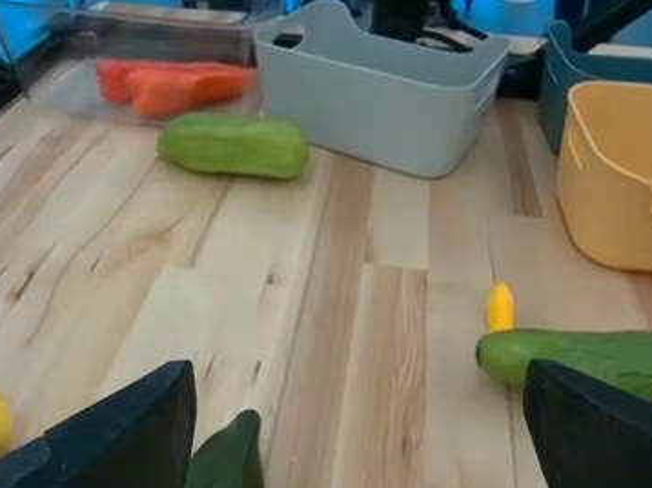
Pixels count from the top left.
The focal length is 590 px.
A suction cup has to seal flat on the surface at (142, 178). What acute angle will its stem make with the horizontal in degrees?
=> 90°
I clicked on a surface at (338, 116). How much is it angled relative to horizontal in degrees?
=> 83°
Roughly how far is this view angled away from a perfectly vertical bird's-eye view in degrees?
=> 52°
